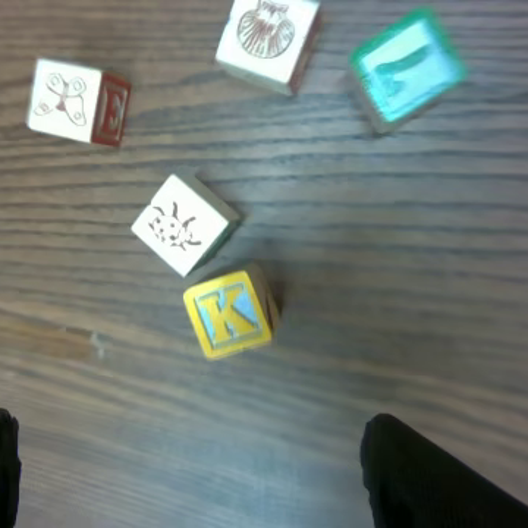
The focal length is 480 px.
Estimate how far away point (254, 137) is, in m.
0.208
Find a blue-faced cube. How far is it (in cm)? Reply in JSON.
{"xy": [407, 66], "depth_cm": 16.1}
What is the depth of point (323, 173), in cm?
20.3
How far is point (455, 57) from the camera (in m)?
0.157
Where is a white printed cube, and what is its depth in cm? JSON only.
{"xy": [185, 225], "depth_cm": 19.1}
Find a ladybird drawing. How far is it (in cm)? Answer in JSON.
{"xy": [267, 28], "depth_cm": 17.2}
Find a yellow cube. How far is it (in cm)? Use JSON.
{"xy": [231, 302], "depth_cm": 18.9}
